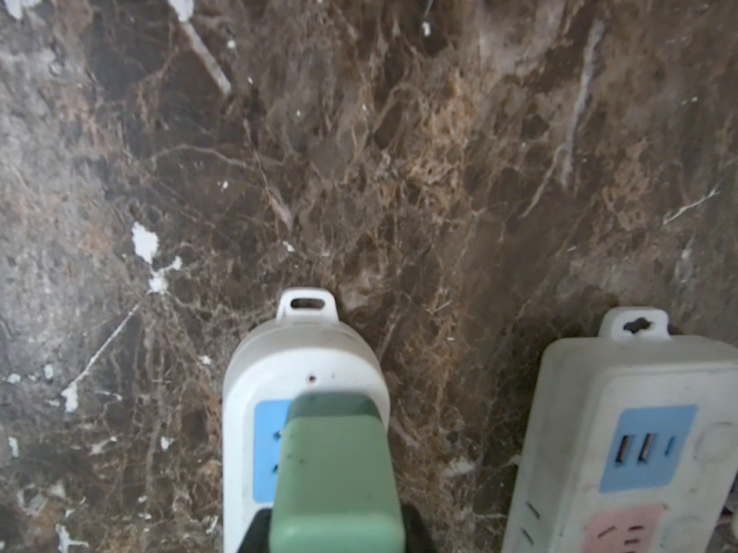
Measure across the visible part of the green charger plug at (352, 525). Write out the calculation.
True span ≈ 2.5 cm
Opposite edges: (271, 525), (403, 525)
Apparent span = 403 - 271 = 132 px
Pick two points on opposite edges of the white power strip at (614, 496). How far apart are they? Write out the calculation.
True span ≈ 8.5 cm
Opposite edges: (521, 459), (710, 535)
Apparent span = sqrt((710 - 521)^2 + (535 - 459)^2) = 204 px
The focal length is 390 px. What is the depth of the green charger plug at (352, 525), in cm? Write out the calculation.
Distance = focal length * true span / apparent span = 390 * 2.5 / 132 = 7.4 cm
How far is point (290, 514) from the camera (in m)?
0.073
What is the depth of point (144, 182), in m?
0.115
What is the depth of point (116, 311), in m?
0.124
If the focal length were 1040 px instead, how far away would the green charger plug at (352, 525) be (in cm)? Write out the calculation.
Distance = focal length * true span / apparent span = 1040 * 2.5 / 132 = 19.7 cm
